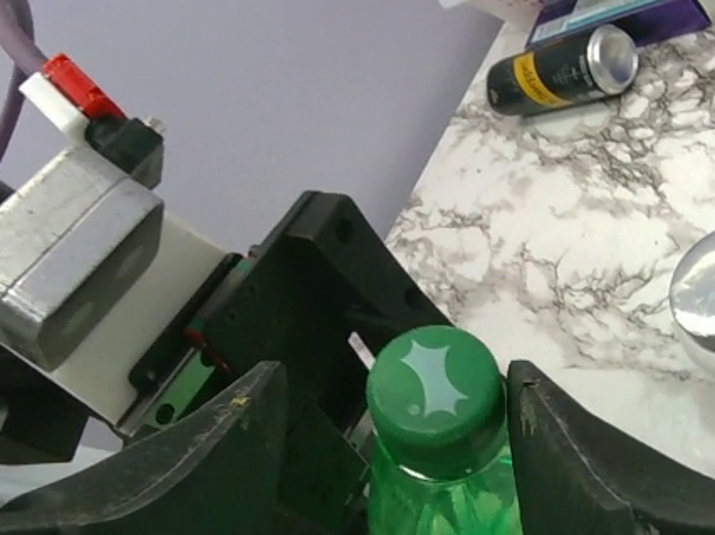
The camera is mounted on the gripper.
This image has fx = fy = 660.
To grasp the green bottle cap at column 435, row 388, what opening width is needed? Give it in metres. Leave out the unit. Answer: 0.029
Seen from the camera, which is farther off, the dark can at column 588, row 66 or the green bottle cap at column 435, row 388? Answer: dark can
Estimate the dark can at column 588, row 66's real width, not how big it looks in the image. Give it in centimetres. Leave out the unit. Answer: 5.6
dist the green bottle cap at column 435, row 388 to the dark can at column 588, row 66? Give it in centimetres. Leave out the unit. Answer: 46.3
